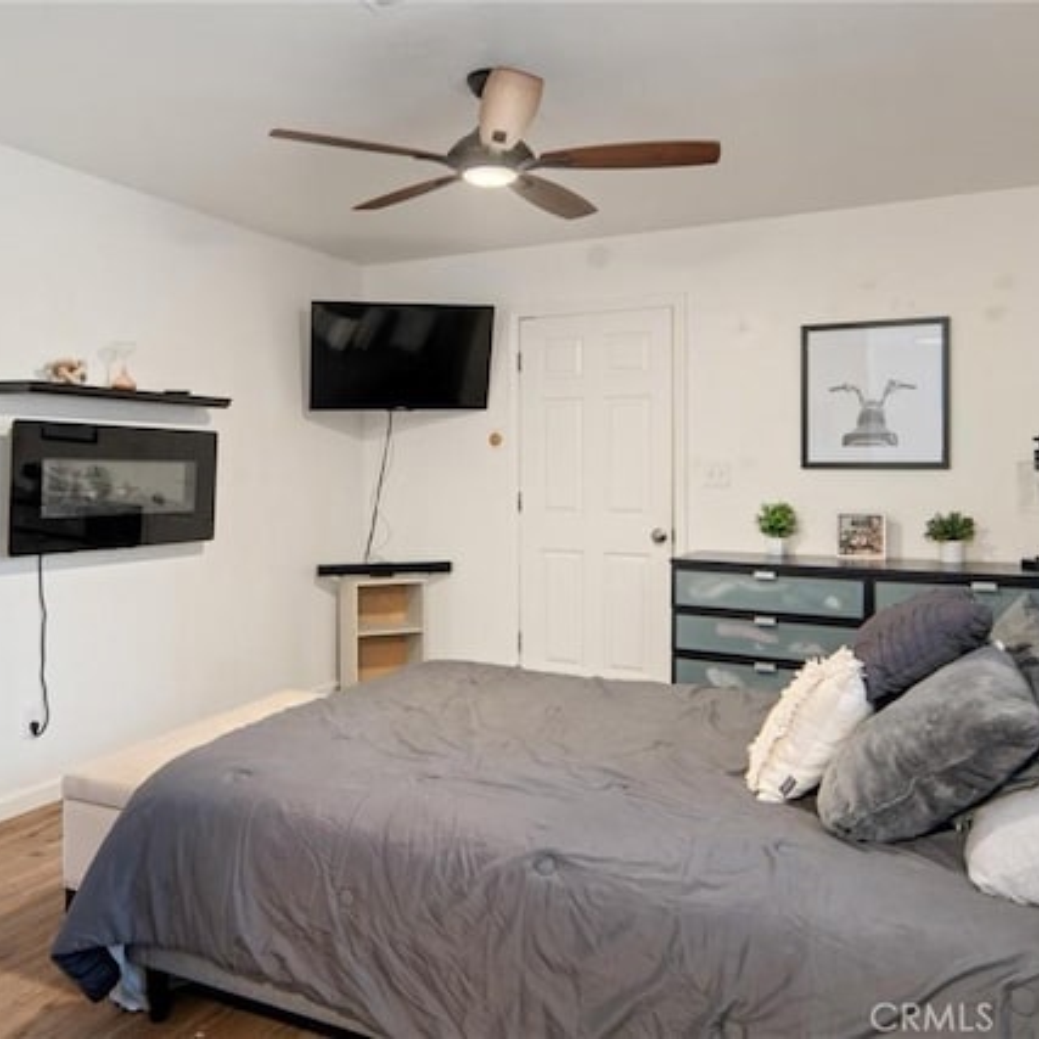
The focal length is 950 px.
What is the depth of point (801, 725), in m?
1.979
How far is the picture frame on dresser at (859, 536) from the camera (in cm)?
432.0
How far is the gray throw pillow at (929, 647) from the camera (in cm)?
195.3
